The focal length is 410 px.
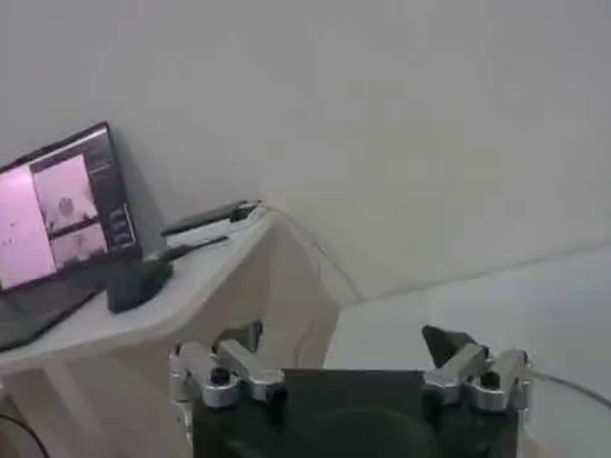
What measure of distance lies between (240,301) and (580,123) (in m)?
0.643

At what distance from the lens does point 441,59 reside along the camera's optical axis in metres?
0.581

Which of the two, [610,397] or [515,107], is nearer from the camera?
[610,397]

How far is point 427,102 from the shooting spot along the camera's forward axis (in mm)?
605

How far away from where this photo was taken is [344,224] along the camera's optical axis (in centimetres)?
70.3

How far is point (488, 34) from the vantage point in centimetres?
55.5

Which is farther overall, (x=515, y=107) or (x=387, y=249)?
(x=387, y=249)

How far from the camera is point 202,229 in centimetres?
67.1

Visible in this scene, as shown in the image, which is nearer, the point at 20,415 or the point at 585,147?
the point at 585,147

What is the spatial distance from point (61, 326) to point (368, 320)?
17.17 inches

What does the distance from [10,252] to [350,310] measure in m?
0.680

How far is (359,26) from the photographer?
0.596 meters

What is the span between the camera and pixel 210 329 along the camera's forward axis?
0.855 m

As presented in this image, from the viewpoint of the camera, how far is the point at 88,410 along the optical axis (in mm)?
1052

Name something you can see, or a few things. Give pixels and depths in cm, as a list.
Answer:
- laptop (47, 205): 79.7 cm

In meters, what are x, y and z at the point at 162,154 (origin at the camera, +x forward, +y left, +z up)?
(0.750, 0.257, 0.133)

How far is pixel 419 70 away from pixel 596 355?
43.0cm

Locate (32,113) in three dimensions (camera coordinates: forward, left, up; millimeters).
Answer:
(793, 513, 217)
